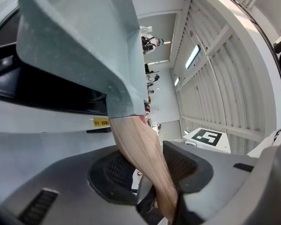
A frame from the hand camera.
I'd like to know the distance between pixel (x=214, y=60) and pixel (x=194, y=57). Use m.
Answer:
0.619 m
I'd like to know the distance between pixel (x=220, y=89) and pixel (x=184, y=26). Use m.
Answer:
2.989 m
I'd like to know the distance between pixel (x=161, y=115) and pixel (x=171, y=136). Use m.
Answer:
1.481 m
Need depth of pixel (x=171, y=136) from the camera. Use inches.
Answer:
193.3 in
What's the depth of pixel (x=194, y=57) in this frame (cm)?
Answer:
184.2 cm
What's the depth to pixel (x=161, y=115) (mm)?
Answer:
4850 mm
